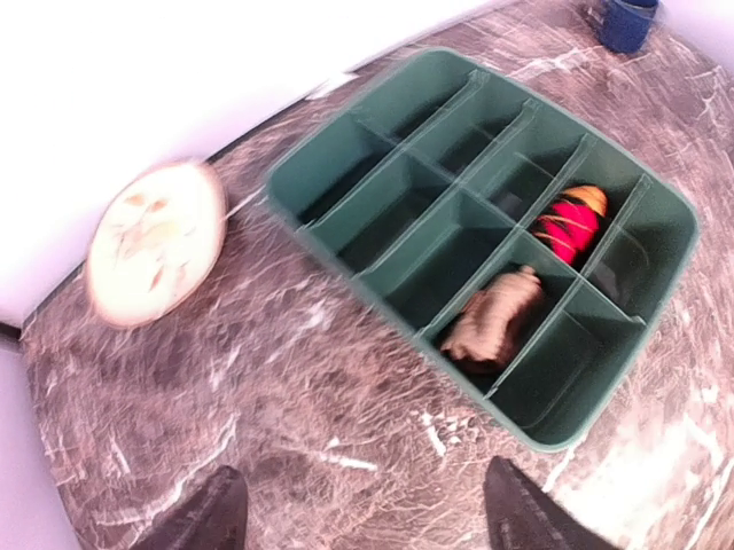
At what distance from the camera does the spot at pixel <422, 142> appear?
(1) 6.0 inches
(2) 13.2 inches
=> 2
Measure how far the spot at pixel <641, 402> and the spot at pixel <422, 142> are from each other.
(1) 23.7 inches
(2) 46.9 inches
(3) 11.9 inches
=> 3
Looking at this photo, what's the depth of the spot at pixel <73, 234>?
(1) 3.7 inches
(2) 7.9 inches
(3) 16.8 inches
=> 3
Does the gap between the lens and the spot at pixel <224, 229> exceed 20 inches?
(1) Yes
(2) No
=> 2
Between the spot at pixel <334, 427> and the spot at pixel <349, 45>, what's closest to the camera?
(1) the spot at pixel <334, 427>
(2) the spot at pixel <349, 45>
=> 1
